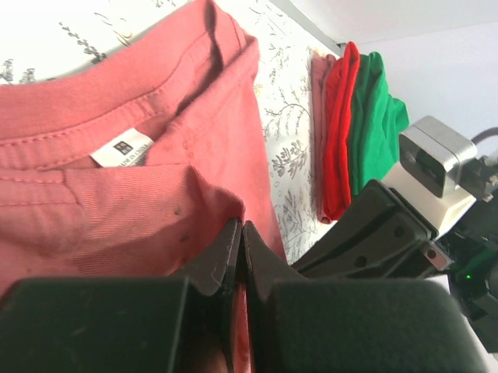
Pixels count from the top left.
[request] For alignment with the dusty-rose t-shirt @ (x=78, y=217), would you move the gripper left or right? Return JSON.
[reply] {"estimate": "left"}
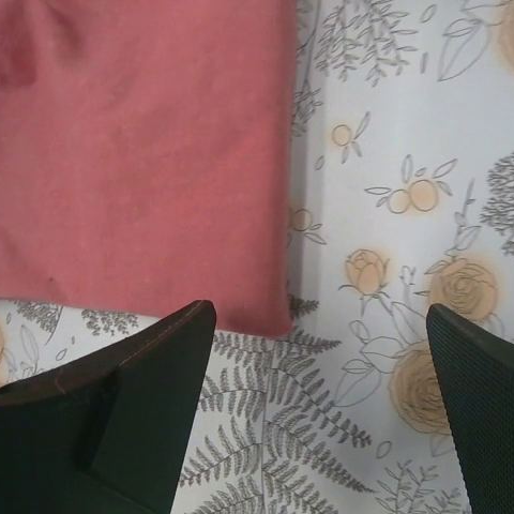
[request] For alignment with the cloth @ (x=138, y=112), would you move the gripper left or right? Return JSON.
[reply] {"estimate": "left"}
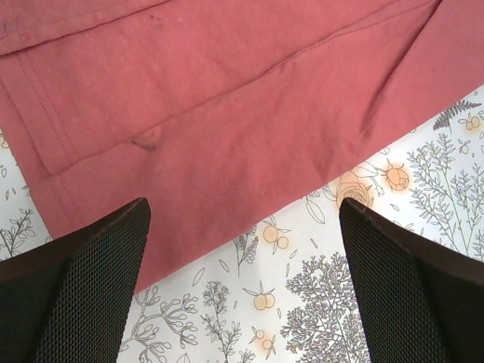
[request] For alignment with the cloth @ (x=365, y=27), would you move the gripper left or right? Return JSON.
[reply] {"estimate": "right"}
